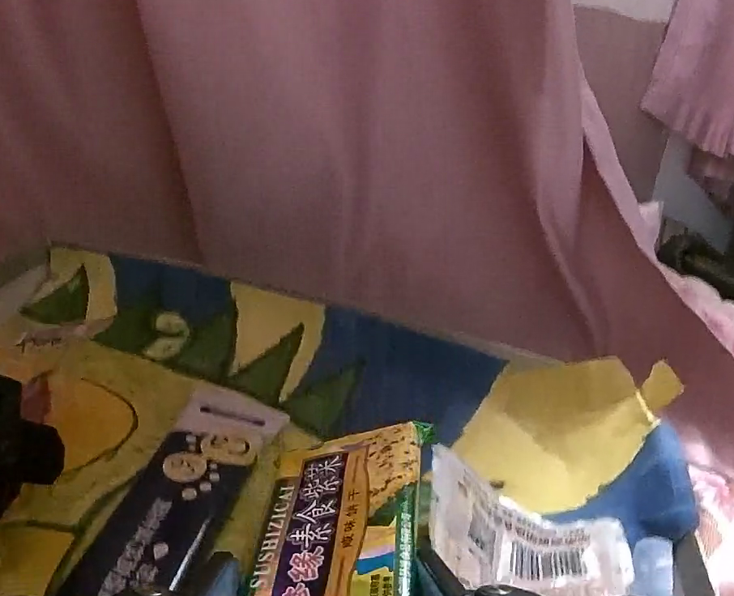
<question>is point (69,356) nearer to camera compared to point (710,258)</question>
<answer>Yes</answer>
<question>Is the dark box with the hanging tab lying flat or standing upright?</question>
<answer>Flat</answer>
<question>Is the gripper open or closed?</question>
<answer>The gripper is open, with its two fingertips apart.</answer>
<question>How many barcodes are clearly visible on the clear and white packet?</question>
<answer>One barcode</answer>
<question>How far is the dark slim box at pixel (164,510) from me, looking through this camera?</question>
<answer>18.8 centimetres</answer>
